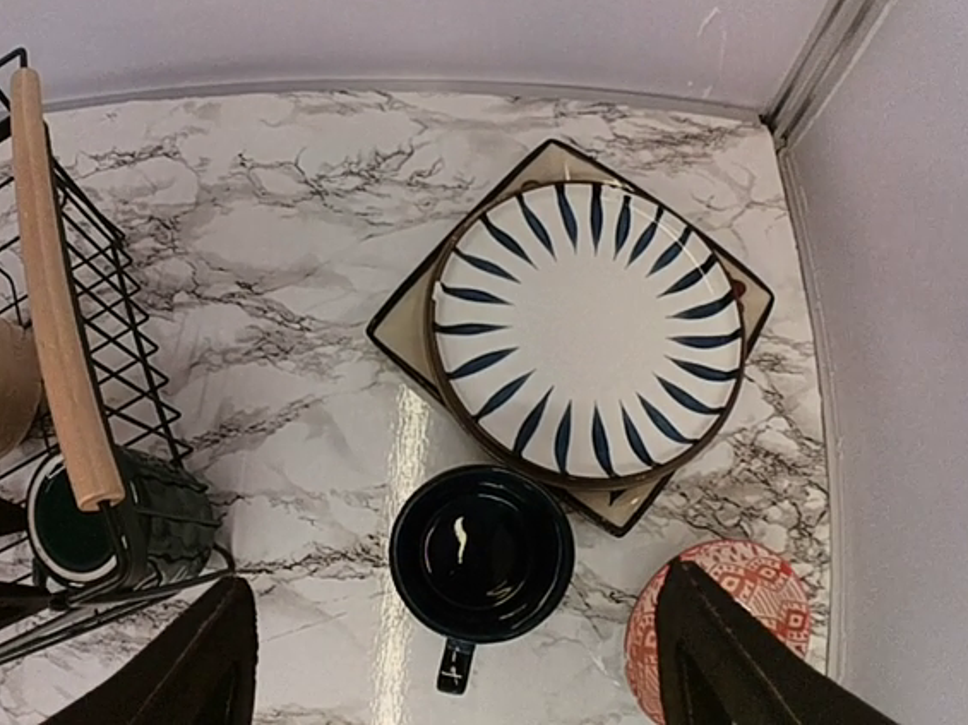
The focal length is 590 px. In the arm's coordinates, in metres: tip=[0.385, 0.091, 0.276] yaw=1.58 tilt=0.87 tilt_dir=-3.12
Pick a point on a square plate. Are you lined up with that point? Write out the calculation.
Square plate: pixel (396, 329)
Where the gripper would land if lowered straight down: (455, 574)
Error right in the image ≈ -0.035 m
Error up in the image ≈ 0.153 m
Image right, in the arm's axes = (cos(yaw), sin(yaw)) = (cos(1.58), sin(1.58)) = (-0.009, 1.000)
Image up, in the arm's axes = (-sin(yaw), cos(yaw)) = (-1.000, -0.009)
Move = error right × image right + error up × image up = -0.035 × (-0.009, 1.000) + 0.153 × (-1.000, -0.009) = (-0.153, -0.036) m
Goal = tip + move = (0.385, 0.091) + (-0.153, -0.036) = (0.232, 0.055) m
Distance to move = √((-0.153)² + (-0.036)²) = 0.157 m
Lined up (within 0.02 m)? 0.157 ≥ 0.02, so no
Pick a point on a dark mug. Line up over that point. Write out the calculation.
Dark mug: pixel (480, 537)
Where the gripper would land if lowered straight down: (455, 574)
Error right in the image ≈ 0.016 m
Error up in the image ≈ 0.023 m
Image right, in the arm's axes = (cos(yaw), sin(yaw)) = (cos(1.58), sin(1.58)) = (-0.009, 1.000)
Image up, in the arm's axes = (-sin(yaw), cos(yaw)) = (-1.000, -0.009)
Move = error right × image right + error up × image up = 0.016 × (-0.009, 1.000) + 0.023 × (-1.000, -0.009) = (-0.023, 0.016) m
Goal = tip + move = (0.385, 0.091) + (-0.023, 0.016) = (0.362, 0.107) m
Distance to move = √((-0.023)² + 0.016²) = 0.028 m
Lined up before the move (within 0.02 m)? 0.028 ≥ 0.02, so no
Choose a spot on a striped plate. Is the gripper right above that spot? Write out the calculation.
Striped plate: pixel (586, 317)
Where the gripper would land if lowered straight down: (455, 574)
Error right in the image ≈ 0.087 m
Error up in the image ≈ 0.155 m
Image right, in the arm's axes = (cos(yaw), sin(yaw)) = (cos(1.58), sin(1.58)) = (-0.009, 1.000)
Image up, in the arm's axes = (-sin(yaw), cos(yaw)) = (-1.000, -0.009)
Move = error right × image right + error up × image up = 0.087 × (-0.009, 1.000) + 0.155 × (-1.000, -0.009) = (-0.156, 0.086) m
Goal = tip + move = (0.385, 0.091) + (-0.156, 0.086) = (0.229, 0.177) m
Distance to move = √((-0.156)² + 0.086²) = 0.178 m
Lined up (within 0.02 m)? 0.178 ≥ 0.02, so no
